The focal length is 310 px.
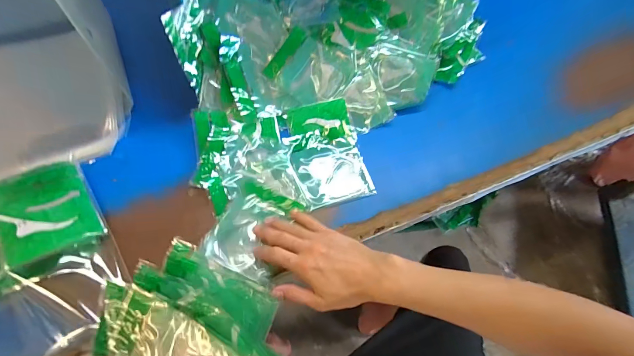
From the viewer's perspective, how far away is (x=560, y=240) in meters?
1.268

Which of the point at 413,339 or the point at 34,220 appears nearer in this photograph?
the point at 34,220

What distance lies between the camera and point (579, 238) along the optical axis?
121.3 centimetres

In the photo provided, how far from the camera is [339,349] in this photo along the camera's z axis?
99.5 centimetres

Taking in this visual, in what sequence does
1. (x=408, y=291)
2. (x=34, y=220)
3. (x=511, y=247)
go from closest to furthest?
(x=408, y=291), (x=34, y=220), (x=511, y=247)

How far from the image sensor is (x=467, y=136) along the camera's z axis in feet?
1.682

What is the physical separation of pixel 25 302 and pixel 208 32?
1.534 ft

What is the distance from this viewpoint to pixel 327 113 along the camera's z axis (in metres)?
0.535

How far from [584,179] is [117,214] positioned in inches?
68.52

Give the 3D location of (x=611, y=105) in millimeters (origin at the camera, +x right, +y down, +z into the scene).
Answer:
(469, -116, 500)

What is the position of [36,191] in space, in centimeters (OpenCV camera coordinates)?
(-38.8, 1.9, 43.4)

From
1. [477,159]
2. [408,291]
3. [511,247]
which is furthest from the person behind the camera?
[511,247]

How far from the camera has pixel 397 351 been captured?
21.11 inches

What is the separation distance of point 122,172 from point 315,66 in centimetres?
36.1

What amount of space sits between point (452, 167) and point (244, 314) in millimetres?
363

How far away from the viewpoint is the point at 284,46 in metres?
0.538

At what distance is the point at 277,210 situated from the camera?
0.460 meters

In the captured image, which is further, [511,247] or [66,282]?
[511,247]

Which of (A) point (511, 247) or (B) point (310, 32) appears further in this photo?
(A) point (511, 247)

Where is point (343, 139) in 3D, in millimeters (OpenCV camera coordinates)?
(44, -63, 517)

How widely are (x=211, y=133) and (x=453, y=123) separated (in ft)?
1.322

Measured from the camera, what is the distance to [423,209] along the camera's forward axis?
0.473 meters

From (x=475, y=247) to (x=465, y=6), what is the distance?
847 millimetres
